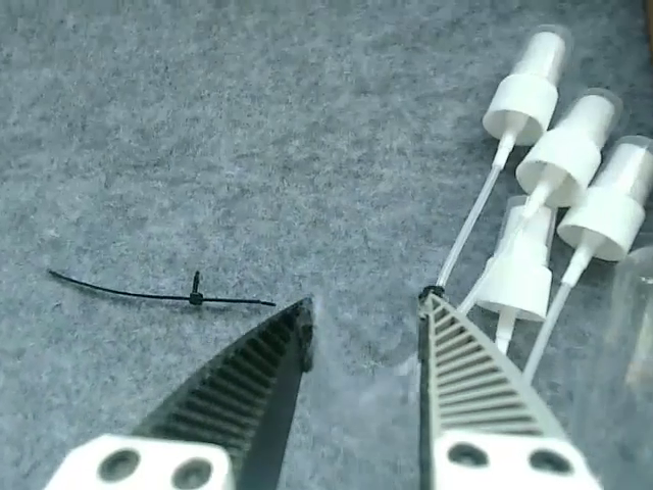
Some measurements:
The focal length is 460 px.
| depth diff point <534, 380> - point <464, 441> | 91mm. |
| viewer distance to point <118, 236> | 210mm. |
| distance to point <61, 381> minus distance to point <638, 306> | 36mm. |
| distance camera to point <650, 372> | 161mm. |
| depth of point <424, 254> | 183mm. |
